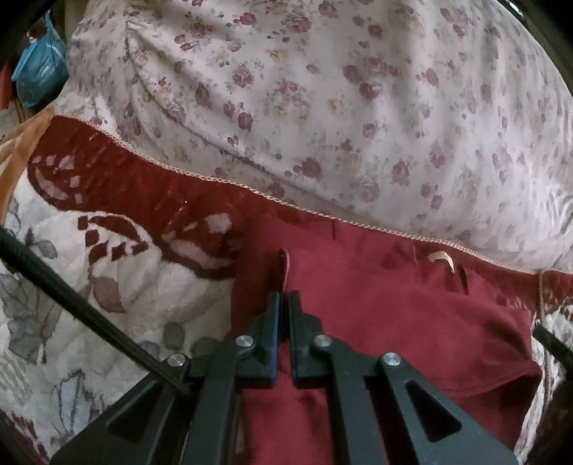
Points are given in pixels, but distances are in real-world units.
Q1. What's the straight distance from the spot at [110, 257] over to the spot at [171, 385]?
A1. around 8.1 inches

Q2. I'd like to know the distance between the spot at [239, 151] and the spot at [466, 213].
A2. around 13.0 inches

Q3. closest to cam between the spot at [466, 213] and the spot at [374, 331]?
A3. the spot at [374, 331]

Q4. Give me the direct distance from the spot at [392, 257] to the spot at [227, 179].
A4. around 8.8 inches

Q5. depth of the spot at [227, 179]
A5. around 10.9 inches

